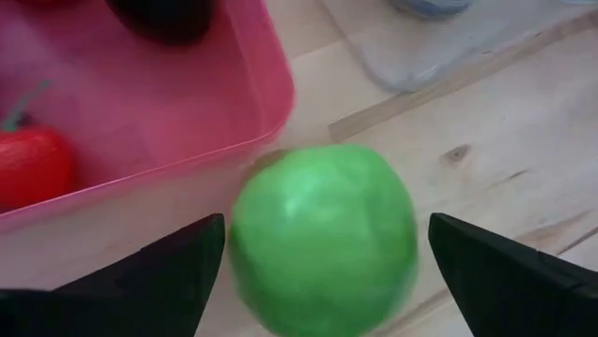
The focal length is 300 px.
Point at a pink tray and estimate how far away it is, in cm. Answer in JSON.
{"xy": [140, 111], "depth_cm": 16.4}
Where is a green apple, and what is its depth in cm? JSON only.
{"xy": [321, 238], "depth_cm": 10.0}
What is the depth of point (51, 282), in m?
0.152
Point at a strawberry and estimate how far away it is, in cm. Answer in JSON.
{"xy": [34, 168], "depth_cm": 13.5}
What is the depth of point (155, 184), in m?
0.162
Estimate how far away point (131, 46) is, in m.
0.166
